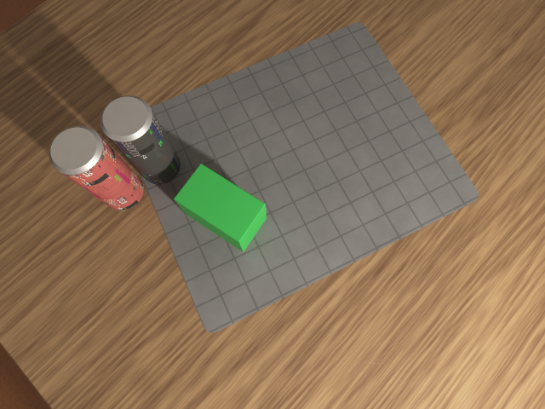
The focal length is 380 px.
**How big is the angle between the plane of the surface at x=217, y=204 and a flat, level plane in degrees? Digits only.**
0

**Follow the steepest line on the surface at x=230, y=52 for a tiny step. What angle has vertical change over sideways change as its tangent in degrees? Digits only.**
0

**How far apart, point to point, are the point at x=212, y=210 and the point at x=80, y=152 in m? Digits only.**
0.144

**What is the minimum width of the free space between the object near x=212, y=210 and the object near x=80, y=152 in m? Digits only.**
0.062

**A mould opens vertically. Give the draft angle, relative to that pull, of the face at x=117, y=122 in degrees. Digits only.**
90

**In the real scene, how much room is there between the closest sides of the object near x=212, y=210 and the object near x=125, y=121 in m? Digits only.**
0.040

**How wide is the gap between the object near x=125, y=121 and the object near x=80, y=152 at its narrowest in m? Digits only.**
0.005

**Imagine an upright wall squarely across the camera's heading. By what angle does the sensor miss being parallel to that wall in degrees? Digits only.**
73

